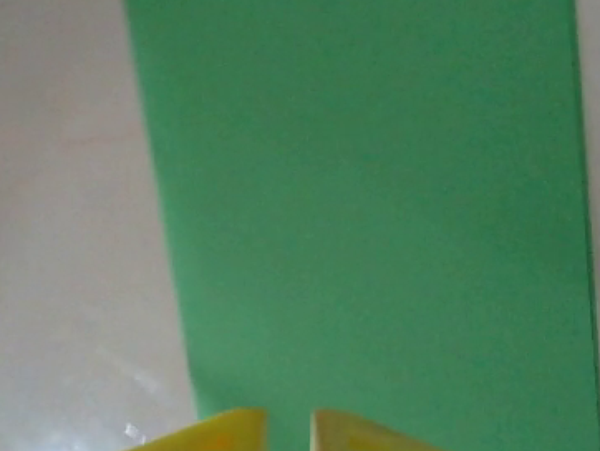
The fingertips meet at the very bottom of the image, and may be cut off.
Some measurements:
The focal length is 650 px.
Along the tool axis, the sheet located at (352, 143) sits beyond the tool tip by 5.5 centimetres.
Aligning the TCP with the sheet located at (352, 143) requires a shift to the right.
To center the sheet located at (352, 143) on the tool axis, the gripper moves 1.3 centimetres to the right and 2.5 centimetres up.
